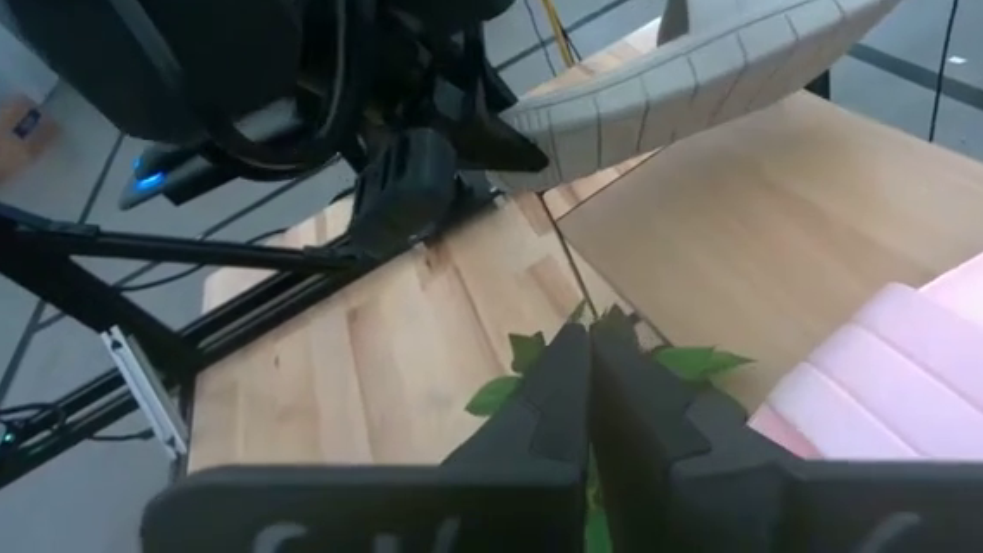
Q: I'm trying to aim at the resting grey slide at [764, 18] — tell me the sideways and up/down shift. Measure in centimeters.
A: right by 10.5 cm, up by 6.5 cm
Q: Lateral offset direction of the plant at [695, 363] relative to the TCP: left or right?
A: right
Q: Tell me the up/down offset of the plant at [695, 363] relative to the end effector's line of sight in the wrist image. Measure in centimeters.
A: down by 8.2 cm
Q: The resting grey slide at [764, 18]: still ahead of the fingertips after they advance 15 cm in the direction they face?
A: yep
